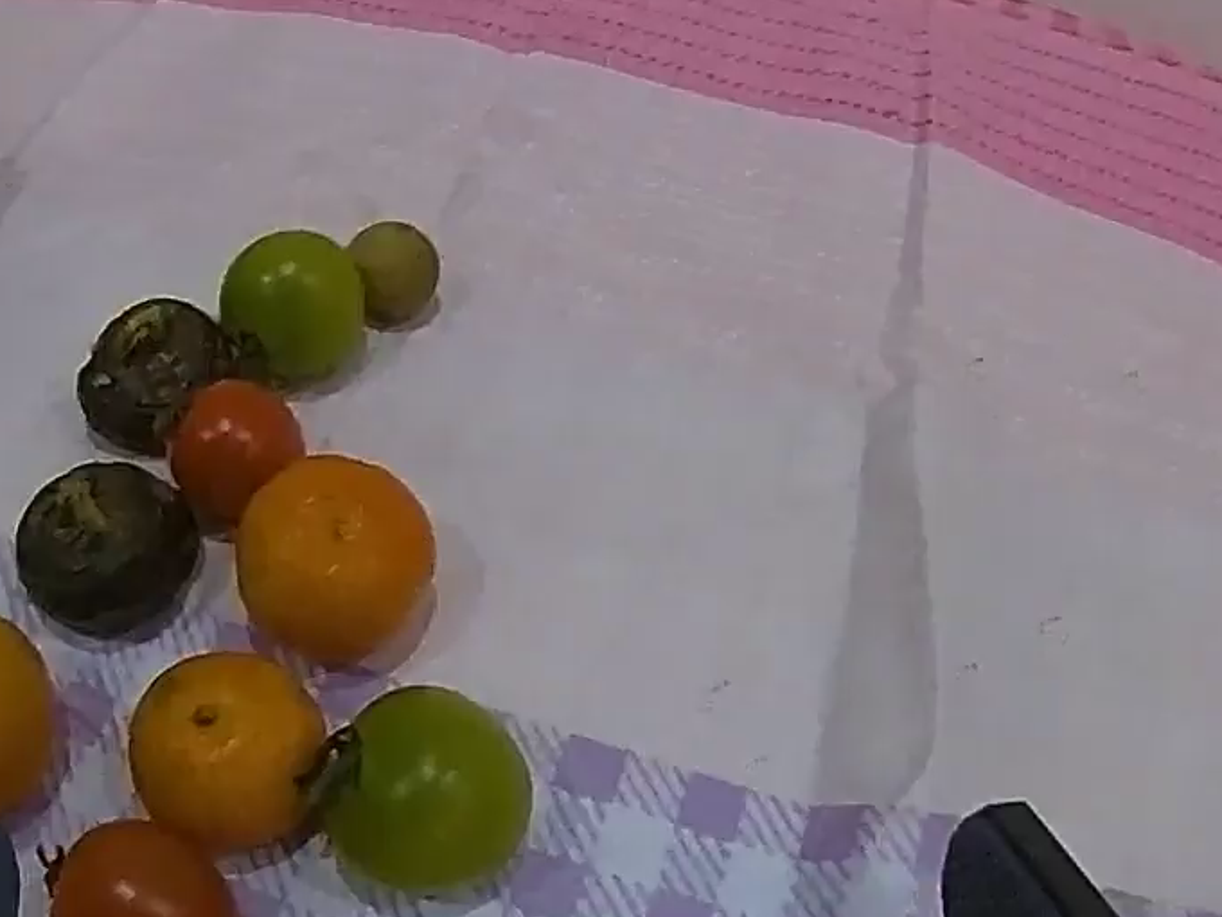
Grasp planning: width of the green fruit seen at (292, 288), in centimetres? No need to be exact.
That'd be about 4 centimetres.
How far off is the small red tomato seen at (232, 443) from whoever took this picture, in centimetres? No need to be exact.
It's 23 centimetres away.
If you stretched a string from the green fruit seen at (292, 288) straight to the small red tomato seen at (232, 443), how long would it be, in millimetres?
It comes to 45 millimetres.
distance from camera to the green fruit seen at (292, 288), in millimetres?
I'd say 255 millimetres.
